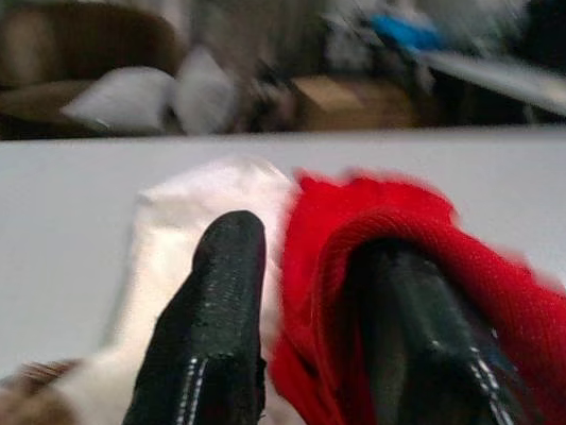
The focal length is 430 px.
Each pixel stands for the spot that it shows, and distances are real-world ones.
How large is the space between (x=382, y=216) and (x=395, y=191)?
393 millimetres

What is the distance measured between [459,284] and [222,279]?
0.129 ft

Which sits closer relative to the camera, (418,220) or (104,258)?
(418,220)

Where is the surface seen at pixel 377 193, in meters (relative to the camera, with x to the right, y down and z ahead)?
(0.099, -0.020, 0.458)

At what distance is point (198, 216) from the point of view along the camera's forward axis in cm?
39.5

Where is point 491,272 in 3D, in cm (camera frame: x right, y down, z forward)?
(3.4, 1.0, 7.2)

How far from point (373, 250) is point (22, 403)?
8.30 inches

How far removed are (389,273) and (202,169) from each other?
1.413 ft

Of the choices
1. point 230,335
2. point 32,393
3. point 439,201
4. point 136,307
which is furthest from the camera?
point 439,201

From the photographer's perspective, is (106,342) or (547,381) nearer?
(547,381)

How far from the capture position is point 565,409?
68 millimetres

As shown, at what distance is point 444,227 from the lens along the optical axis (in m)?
0.074

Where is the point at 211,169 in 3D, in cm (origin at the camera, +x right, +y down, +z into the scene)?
(-8.0, -4.9, 48.6)

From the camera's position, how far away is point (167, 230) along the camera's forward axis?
0.372 m

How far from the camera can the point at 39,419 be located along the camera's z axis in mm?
196

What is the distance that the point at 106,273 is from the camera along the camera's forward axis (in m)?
0.324

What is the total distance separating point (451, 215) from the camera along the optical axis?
43.3 centimetres

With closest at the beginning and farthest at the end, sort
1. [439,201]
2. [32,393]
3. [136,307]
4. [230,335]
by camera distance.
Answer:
1. [230,335]
2. [32,393]
3. [136,307]
4. [439,201]

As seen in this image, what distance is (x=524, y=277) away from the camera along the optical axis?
0.241 ft

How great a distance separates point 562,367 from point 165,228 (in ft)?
1.110

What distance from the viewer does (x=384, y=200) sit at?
445 millimetres

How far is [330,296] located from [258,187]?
14.83 inches

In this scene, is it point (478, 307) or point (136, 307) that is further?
point (136, 307)
